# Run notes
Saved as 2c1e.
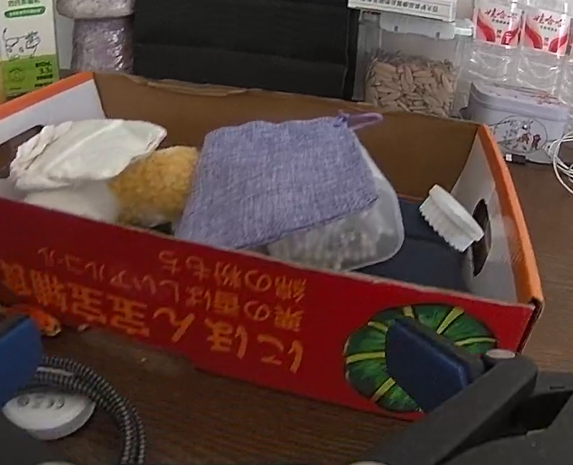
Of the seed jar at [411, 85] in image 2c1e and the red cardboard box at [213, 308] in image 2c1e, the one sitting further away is the seed jar.
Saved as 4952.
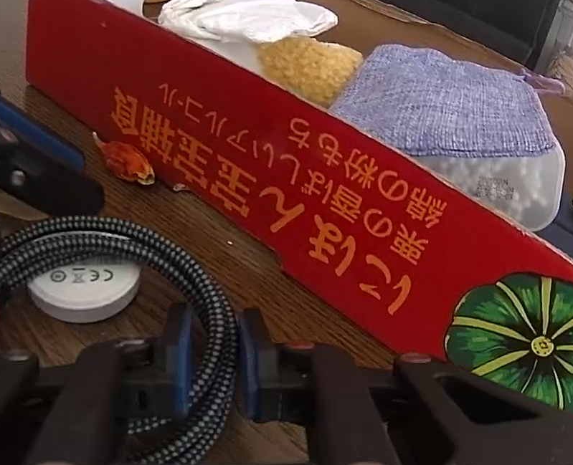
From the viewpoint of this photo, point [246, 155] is 191 mm away.
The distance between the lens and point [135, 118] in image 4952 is 223 mm.
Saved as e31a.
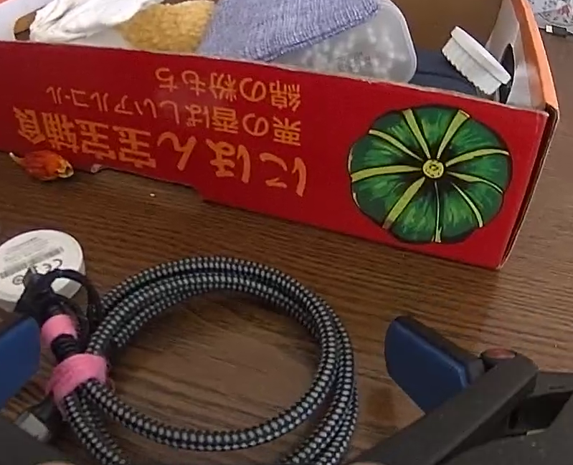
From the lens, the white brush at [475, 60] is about 260 mm away.
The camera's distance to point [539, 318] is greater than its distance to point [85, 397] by 59 mm.
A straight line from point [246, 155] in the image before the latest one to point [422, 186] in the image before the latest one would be 67 mm long.
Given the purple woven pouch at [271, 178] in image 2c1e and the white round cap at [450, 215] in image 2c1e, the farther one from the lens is the white round cap.
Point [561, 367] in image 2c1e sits 251 mm from the camera.
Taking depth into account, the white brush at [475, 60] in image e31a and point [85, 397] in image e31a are 242 mm apart.
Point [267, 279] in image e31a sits 178 mm from the camera.
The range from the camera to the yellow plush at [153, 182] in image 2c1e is 296 mm.
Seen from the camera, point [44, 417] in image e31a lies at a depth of 122 mm.
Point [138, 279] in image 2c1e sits 212 mm from the camera.
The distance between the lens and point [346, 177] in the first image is 234 mm.
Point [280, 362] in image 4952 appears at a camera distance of 108 mm.
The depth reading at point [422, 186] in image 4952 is 155 mm.
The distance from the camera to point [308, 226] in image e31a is 220 mm.
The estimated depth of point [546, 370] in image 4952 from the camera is 152 mm.
